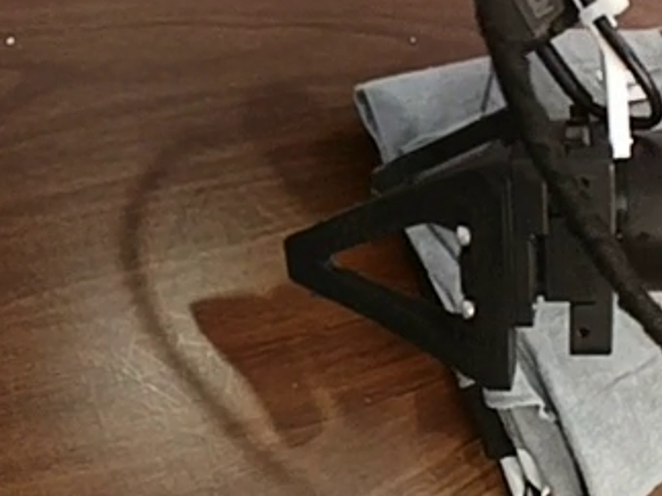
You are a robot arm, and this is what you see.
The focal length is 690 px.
Input: Which is nearer in depth, the point at [425, 124] or the point at [25, 341]?
[1] the point at [25, 341]
[2] the point at [425, 124]
Output: 1
Input: How far is the point at [359, 492] from me, looking through this camera?
[1] 191 mm
[2] 283 mm
Output: 2
Input: Please give distance of the point at [425, 124] from the point at [25, 341].
[1] 106 mm
[2] 191 mm
Output: 2
